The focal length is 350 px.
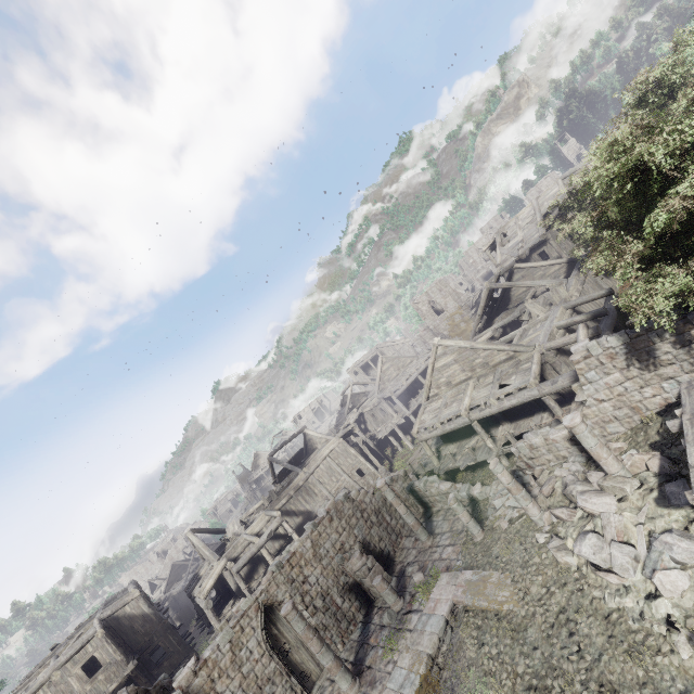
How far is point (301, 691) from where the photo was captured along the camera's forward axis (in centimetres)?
1441

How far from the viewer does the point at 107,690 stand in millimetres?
19266

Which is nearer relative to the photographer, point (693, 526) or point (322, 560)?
point (693, 526)

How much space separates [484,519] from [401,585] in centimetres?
514

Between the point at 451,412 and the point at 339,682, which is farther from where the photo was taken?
the point at 451,412

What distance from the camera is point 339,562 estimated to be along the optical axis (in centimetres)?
1744

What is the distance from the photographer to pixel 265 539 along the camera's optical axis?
83.5ft

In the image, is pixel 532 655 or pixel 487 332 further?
pixel 487 332

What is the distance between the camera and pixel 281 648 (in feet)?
49.2

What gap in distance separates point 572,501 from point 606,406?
11.7ft

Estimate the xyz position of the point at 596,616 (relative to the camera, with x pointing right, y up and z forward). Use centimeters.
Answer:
(646, -696, 897)

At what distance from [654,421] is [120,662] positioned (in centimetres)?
2923

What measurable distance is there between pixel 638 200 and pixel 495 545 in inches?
518

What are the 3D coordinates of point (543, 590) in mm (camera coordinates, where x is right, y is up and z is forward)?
(6111, -7558, 10773)

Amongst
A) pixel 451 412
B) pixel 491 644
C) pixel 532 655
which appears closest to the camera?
pixel 532 655

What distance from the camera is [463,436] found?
74.0 ft

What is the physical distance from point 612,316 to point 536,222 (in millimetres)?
18408

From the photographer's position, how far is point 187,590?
29297 millimetres

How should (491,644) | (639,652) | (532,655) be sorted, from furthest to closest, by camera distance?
(491,644) → (532,655) → (639,652)

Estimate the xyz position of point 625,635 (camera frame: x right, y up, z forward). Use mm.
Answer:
(6525, -6780, 8141)

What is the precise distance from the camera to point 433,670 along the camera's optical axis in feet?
38.6

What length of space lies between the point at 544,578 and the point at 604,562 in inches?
94.8

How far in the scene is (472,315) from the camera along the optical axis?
165ft
